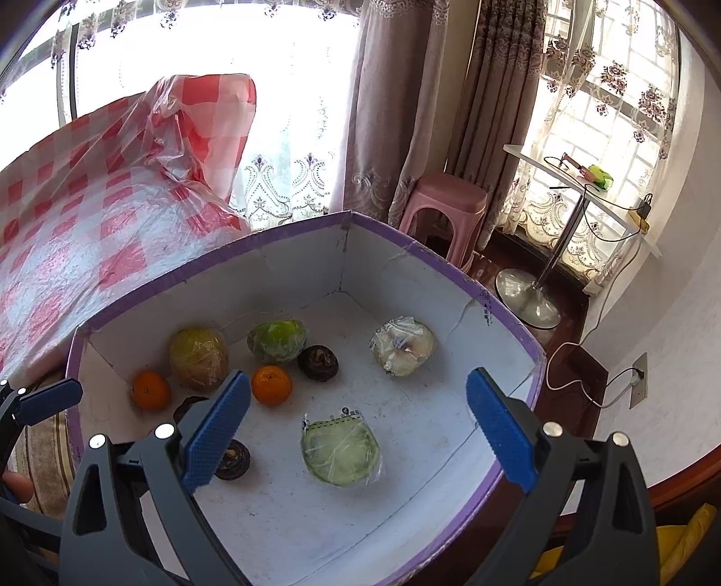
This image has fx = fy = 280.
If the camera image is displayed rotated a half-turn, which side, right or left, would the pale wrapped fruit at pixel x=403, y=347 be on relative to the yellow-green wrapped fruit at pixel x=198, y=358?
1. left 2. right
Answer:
1.
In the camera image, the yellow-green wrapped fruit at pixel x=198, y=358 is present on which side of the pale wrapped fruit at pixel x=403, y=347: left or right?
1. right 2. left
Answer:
2.
